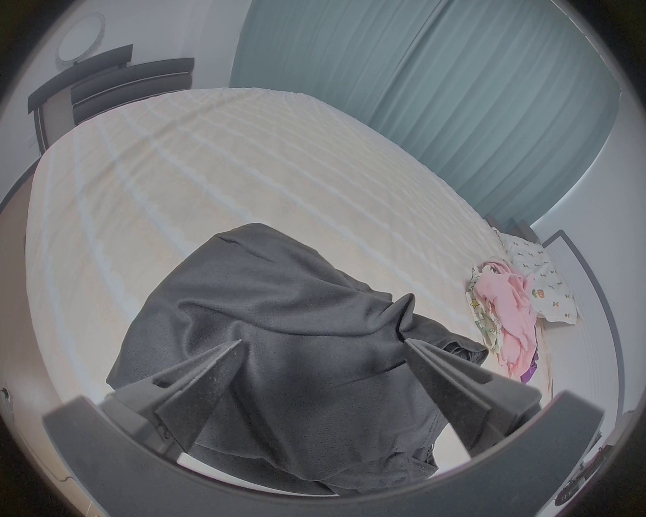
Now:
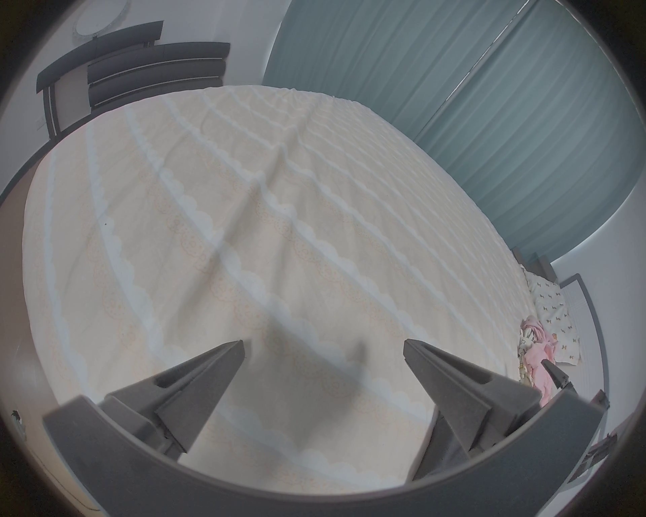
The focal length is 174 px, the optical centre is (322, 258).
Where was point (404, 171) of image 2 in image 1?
[306, 127]
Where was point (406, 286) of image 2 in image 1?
[229, 174]
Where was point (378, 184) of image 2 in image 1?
[254, 130]
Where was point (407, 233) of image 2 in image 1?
[261, 152]
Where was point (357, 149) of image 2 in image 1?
[255, 116]
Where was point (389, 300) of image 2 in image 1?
[202, 178]
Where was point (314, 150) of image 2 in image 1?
[206, 119]
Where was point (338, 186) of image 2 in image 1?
[208, 132]
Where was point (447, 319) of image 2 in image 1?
[279, 200]
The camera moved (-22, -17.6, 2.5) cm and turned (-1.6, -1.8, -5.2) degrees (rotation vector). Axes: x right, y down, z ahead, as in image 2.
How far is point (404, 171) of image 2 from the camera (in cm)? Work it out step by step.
Match in image 1: (306, 127)
Lens distortion: too large to triangulate
Estimated depth ≈ 42.2 cm
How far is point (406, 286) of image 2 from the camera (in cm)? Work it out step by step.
Match in image 1: (229, 174)
Lens distortion: too large to triangulate
Estimated depth ≈ 19.8 cm
